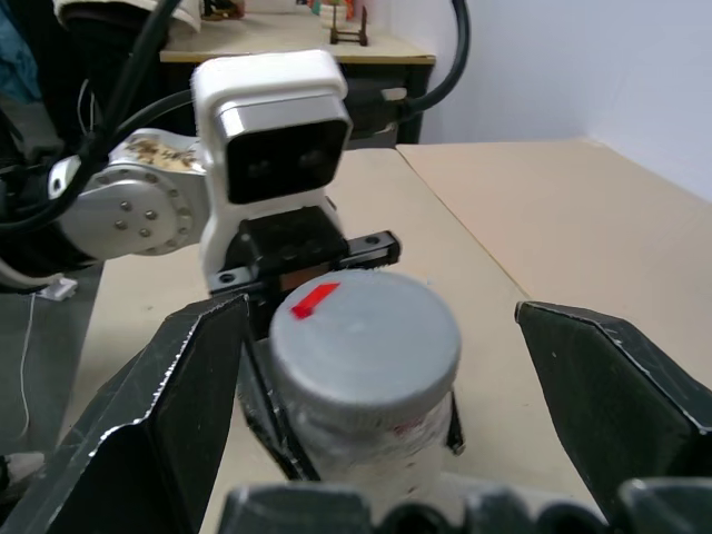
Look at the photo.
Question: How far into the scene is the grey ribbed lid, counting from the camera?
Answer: about 10.4 centimetres

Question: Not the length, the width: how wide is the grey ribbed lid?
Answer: about 4.6 centimetres

